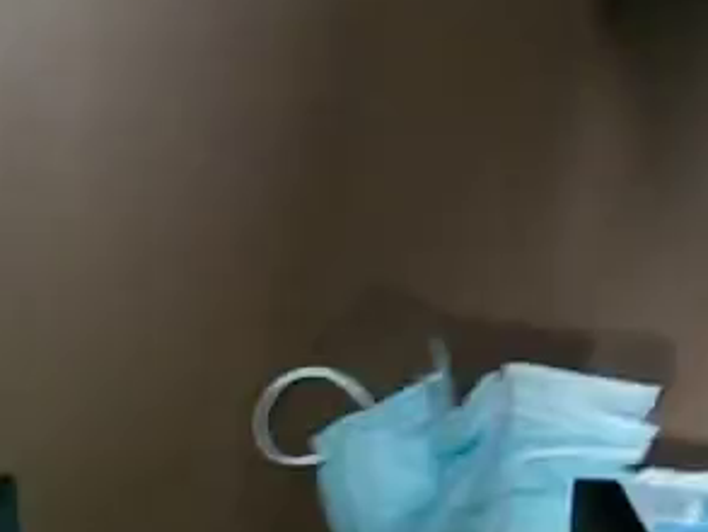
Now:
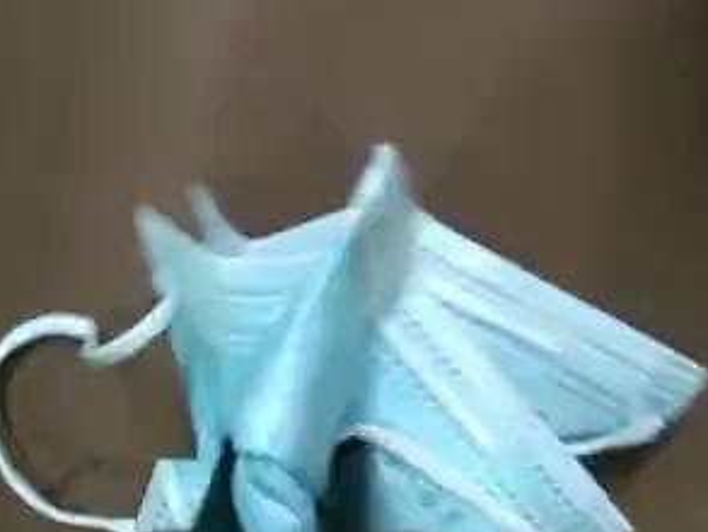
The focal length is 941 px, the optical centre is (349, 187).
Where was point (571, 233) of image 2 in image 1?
[609, 339]
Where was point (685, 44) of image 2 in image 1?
[650, 256]
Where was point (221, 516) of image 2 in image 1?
on the gripper
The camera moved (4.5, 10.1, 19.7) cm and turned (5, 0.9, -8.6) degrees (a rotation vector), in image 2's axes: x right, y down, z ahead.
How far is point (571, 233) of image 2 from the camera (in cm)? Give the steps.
Same point in image 1: (609, 339)
Lens distortion: small
Without the rotation = (609, 339) rotated by (-5, -0.9, 8.6) degrees = (566, 461)
Disparity in y = 461 - 233 = 228 px
Pixels from centre = 461 - 187 = 274 px
Depth = (focal length * move down - pixels from centre * move ahead) / disparity = (941 * 10.1 - 274 * 19.7) / 228 = (9504.1 - 5397.8) / 228 = 4106.3 / 228 = 18.0 cm
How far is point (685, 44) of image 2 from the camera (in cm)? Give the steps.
Same point in image 1: (650, 256)
Lens distortion: small
Without the rotation = (650, 256) rotated by (-5, -0.9, 8.6) degrees = (617, 382)
Disparity in y = 382 - 44 = 338 px
Pixels from centre = 382 - 187 = 195 px
Depth = (focal length * move down - pixels from centre * move ahead) / disparity = (941 * 10.1 - 195 * 19.7) / 338 = (9504.1 - 3841.5) / 338 = 5662.6 / 338 = 16.8 cm
